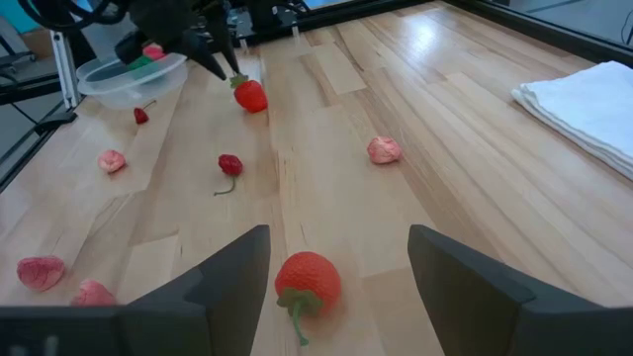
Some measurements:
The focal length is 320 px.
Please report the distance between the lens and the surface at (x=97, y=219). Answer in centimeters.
31.3 centimeters
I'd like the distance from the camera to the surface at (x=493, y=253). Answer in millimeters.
210 millimeters
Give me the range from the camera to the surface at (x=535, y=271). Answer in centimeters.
19.6 centimeters
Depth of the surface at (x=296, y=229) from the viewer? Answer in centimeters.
25.7 centimeters
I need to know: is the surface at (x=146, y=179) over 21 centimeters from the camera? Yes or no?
Yes
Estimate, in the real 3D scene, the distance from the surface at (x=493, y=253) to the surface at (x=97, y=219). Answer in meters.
0.347 meters
